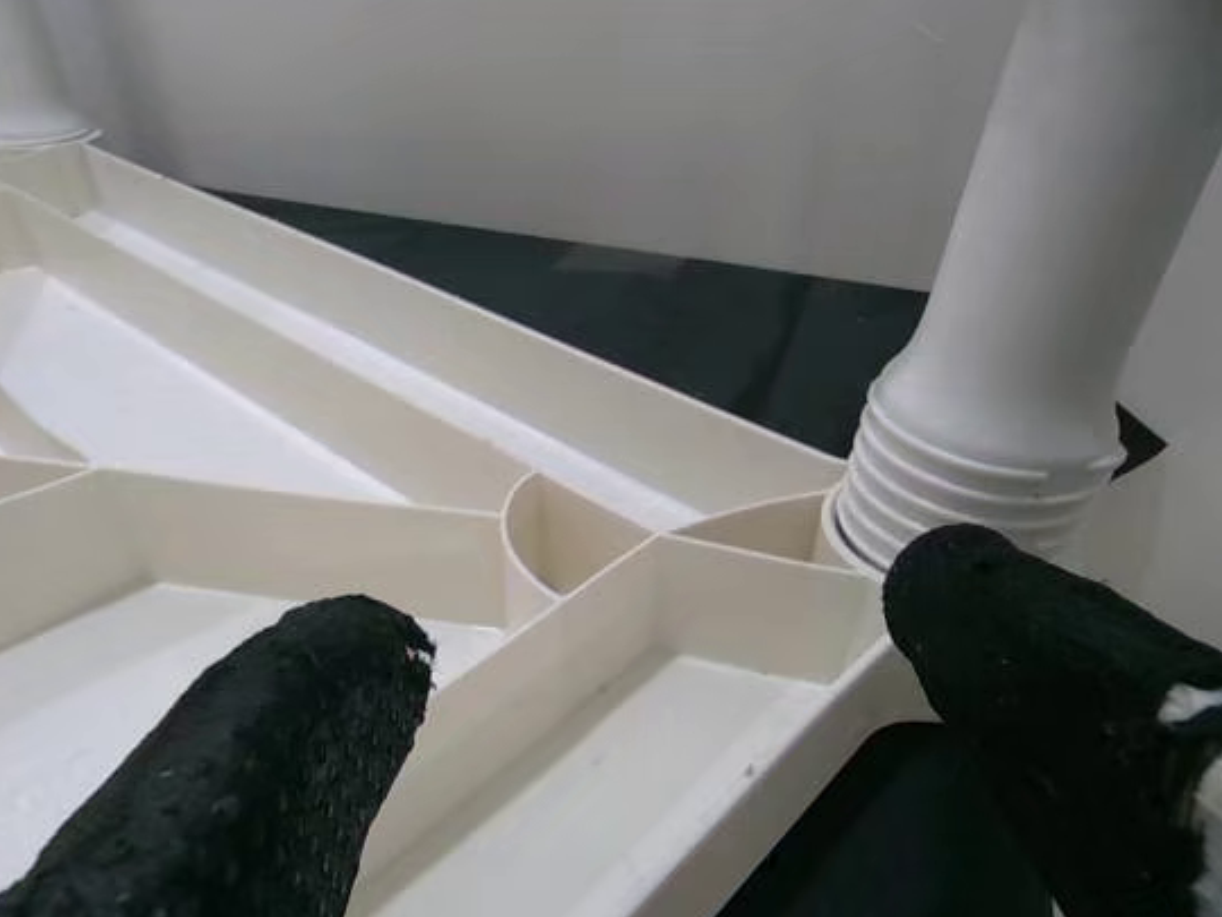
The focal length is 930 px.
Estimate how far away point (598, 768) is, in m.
0.194
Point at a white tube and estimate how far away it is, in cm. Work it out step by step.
Pixel: (987, 426)
Edges: (954, 229), (1149, 300)
Apparent span = √((1149 - 954)² + (300 - 229)²) = 208 px
Actual span ≈ 3.9 cm
Depth = focal length · actual span / apparent span = 930 · 3.9 / 208 = 17.4 cm
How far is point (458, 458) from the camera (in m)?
0.266
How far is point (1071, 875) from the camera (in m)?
0.073
